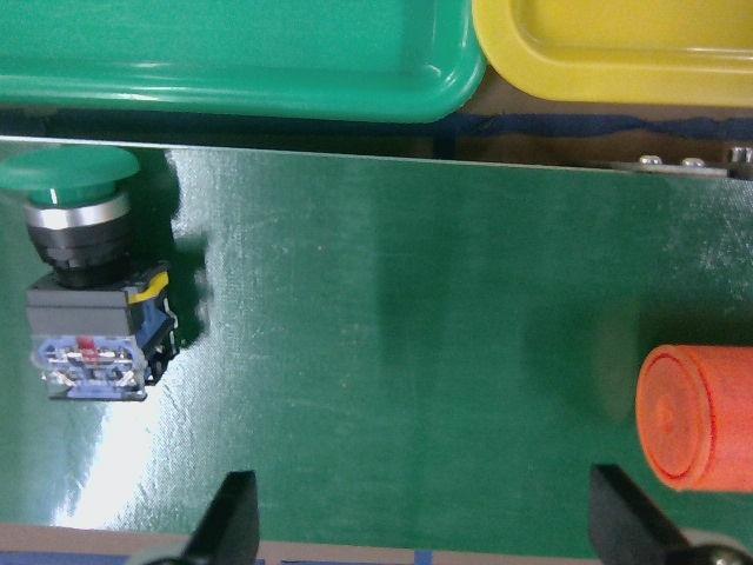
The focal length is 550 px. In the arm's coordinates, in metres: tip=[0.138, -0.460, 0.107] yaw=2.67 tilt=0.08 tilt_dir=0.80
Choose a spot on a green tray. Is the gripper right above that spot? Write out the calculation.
Green tray: pixel (357, 59)
Where the gripper would land: (414, 418)
Offset right in the image: about -0.020 m
Offset up in the image: about 0.137 m
Image right, in the arm's axes = (cos(yaw), sin(yaw)) = (cos(2.67), sin(2.67)) = (-0.891, 0.454)
Image up, in the arm's axes = (-sin(yaw), cos(yaw)) = (-0.454, -0.891)
Move = offset right * image right + offset up * image up = -0.020 * (-0.891, 0.454) + 0.137 * (-0.454, -0.891) = (-0.044, -0.131) m
Goal = tip + move = (0.138, -0.460) + (-0.044, -0.131) = (0.094, -0.591) m
Length of the move = sqrt((-0.044)^2 + (-0.131)^2) = 0.138 m
Lined up (within 0.02 m)? 0.138 >= 0.02, so no
